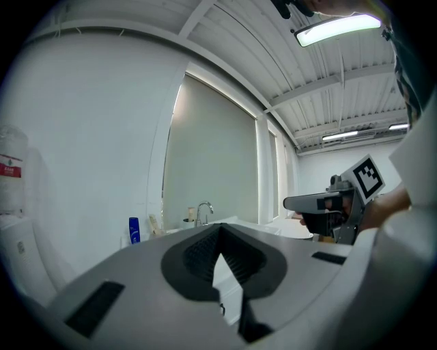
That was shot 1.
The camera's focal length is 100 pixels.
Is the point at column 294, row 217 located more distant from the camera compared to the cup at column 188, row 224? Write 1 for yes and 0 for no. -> 1
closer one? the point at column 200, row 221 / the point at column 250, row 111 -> The point at column 200, row 221.
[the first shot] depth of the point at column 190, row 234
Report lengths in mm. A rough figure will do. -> ~79 mm.
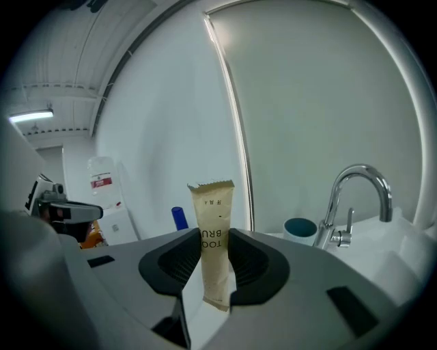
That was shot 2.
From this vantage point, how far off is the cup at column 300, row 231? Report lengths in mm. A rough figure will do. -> ~186 mm.
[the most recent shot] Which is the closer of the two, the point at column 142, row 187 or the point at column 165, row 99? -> The point at column 165, row 99.
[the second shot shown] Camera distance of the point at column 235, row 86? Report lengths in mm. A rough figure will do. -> ~380 mm.
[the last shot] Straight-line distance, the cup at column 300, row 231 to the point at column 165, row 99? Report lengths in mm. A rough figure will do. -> ~670 mm.
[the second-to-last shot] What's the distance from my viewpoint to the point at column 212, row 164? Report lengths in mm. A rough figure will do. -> ~1096 mm.
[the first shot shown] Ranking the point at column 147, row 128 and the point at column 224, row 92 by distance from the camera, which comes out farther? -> The point at column 224, row 92.
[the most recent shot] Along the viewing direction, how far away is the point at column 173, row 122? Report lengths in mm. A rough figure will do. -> ~377 mm.
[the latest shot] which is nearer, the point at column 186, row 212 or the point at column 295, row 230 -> The point at column 295, row 230.
